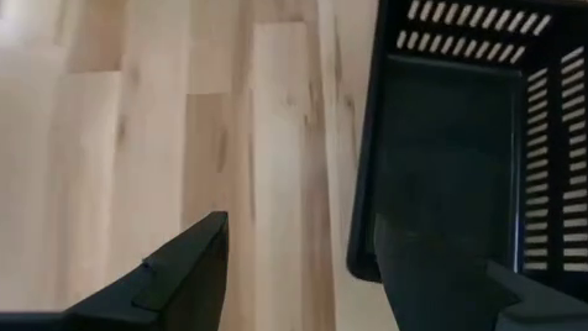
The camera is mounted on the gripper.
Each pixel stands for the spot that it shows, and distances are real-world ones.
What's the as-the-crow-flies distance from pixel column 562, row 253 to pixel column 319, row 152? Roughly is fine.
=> 0.13 meters.
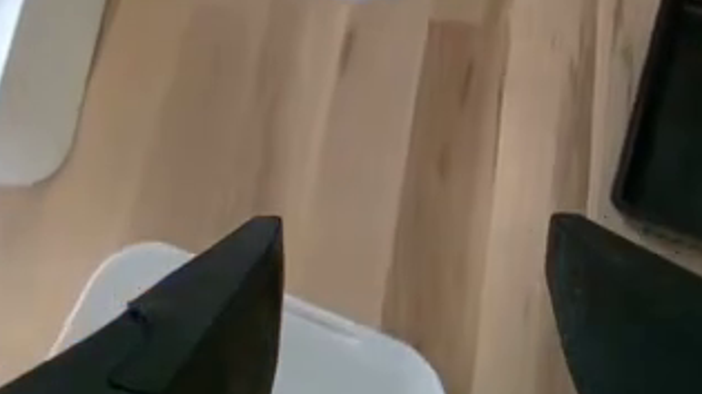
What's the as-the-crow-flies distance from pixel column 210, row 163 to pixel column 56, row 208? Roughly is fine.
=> 0.08 meters.
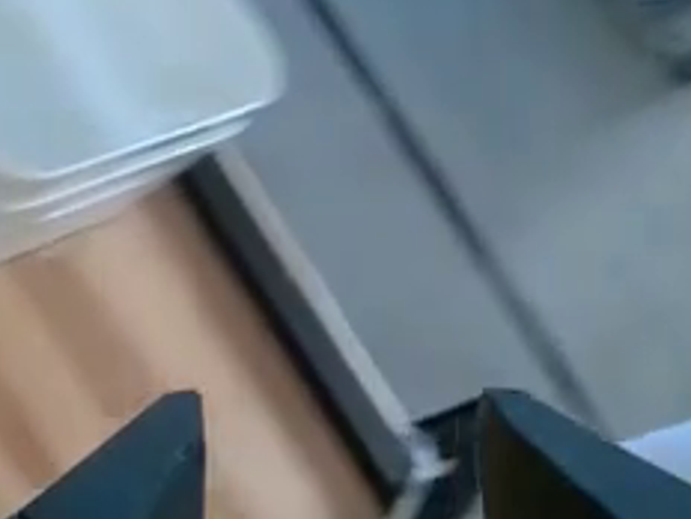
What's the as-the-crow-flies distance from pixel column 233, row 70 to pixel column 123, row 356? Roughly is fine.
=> 0.13 meters.
